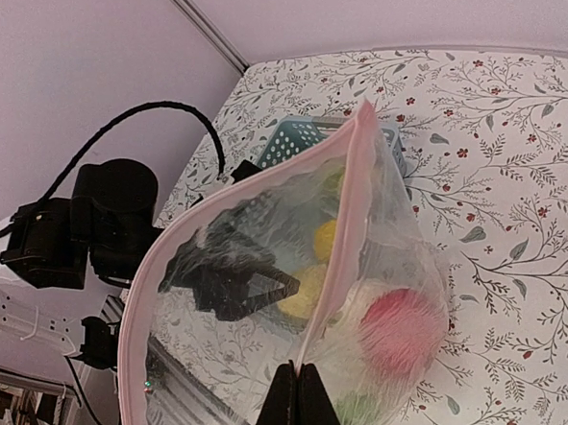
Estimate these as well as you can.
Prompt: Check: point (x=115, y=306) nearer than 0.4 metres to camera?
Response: No

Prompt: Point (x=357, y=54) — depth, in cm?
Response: 62.9 centimetres

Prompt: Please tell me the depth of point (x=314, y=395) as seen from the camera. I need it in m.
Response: 0.073 metres

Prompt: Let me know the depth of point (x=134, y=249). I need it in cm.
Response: 26.0 centimetres

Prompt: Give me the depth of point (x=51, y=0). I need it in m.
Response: 0.476 metres

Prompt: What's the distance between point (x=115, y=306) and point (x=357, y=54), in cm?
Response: 80.0 centimetres

